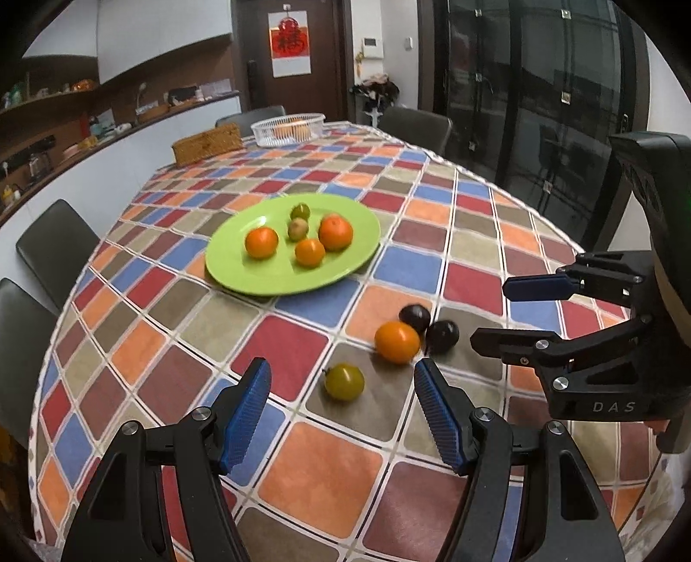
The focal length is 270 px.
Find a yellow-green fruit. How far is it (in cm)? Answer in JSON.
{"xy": [344, 381], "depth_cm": 17.6}
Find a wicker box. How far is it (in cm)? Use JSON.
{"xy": [207, 144], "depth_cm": 73.5}
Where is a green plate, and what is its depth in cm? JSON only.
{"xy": [259, 277], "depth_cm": 27.3}
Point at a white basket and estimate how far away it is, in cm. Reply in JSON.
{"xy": [288, 128], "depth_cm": 68.7}
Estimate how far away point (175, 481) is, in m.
0.133
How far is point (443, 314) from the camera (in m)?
0.241
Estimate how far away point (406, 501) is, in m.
0.130
